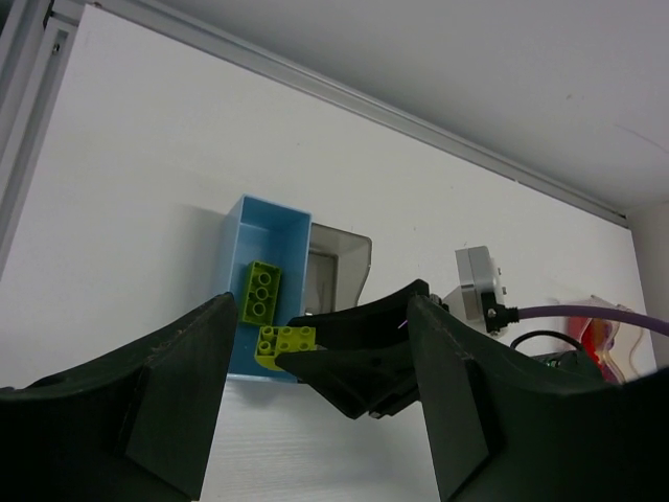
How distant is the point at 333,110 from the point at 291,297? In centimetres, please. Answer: 29.1 centimeters
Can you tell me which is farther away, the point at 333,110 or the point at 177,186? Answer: the point at 333,110
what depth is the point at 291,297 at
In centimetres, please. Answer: 40.9 centimeters
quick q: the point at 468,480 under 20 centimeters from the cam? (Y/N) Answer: Y
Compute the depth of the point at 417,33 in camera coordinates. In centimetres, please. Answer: 53.0 centimeters
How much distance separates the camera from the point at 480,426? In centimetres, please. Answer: 7.5 centimeters
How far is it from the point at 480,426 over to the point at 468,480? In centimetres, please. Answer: 1.7 centimeters
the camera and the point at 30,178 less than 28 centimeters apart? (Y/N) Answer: N
